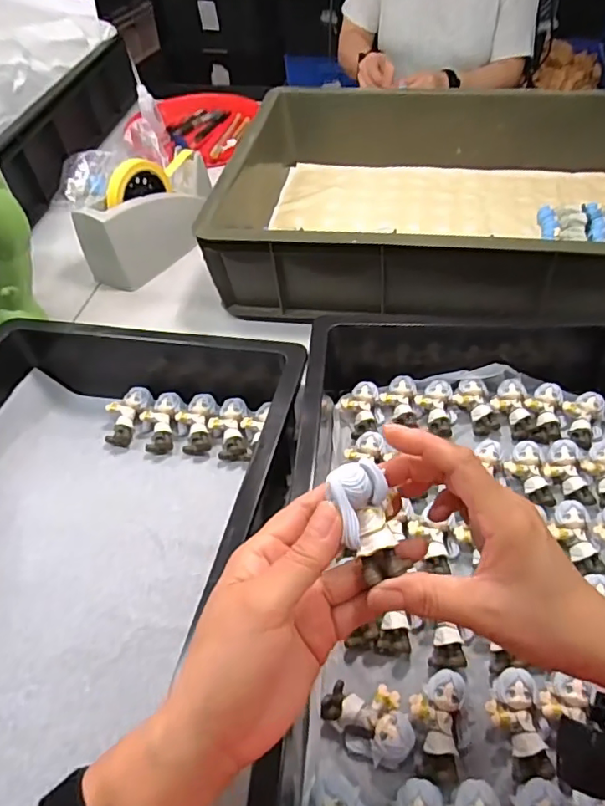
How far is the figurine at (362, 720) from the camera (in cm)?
36.9
